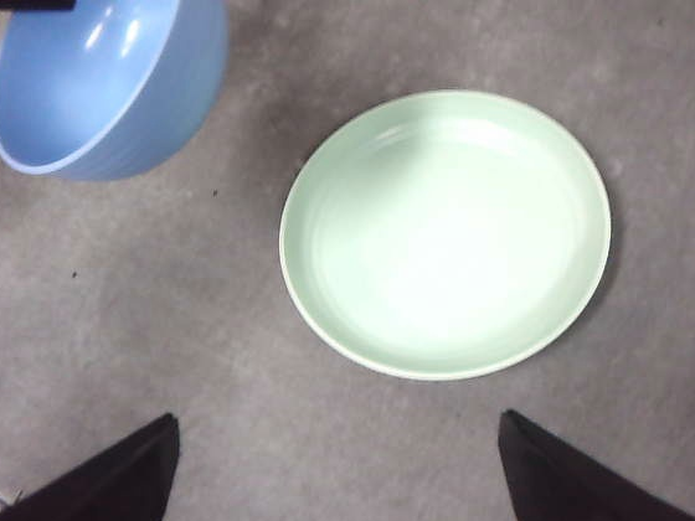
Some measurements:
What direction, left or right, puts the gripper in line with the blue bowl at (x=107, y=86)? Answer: Left.
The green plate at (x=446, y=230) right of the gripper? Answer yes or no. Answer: Yes.
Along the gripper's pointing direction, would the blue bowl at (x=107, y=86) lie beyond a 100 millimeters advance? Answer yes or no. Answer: Yes.
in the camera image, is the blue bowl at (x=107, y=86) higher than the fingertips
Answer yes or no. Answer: Yes.
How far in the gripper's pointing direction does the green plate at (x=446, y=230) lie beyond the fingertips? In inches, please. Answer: 9.8 inches.
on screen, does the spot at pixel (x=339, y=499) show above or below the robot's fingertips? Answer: Below.
